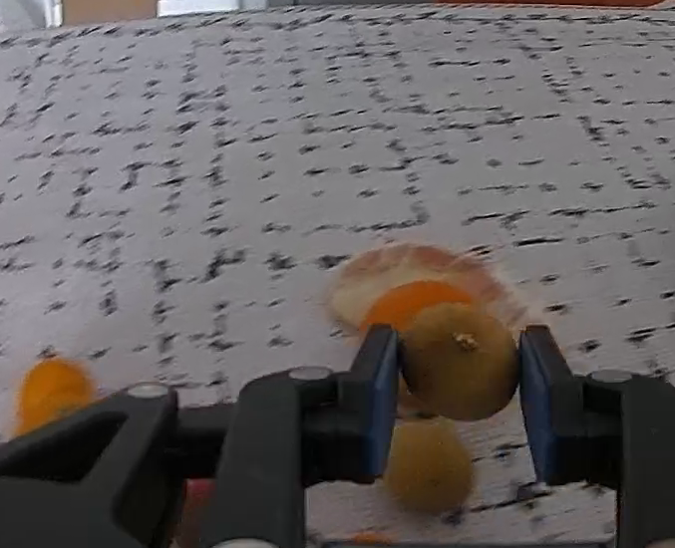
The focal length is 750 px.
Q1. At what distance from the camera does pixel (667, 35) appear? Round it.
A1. roughly 50 centimeters

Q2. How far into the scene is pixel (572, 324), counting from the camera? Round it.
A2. roughly 27 centimeters

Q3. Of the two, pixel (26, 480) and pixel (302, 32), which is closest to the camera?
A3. pixel (26, 480)

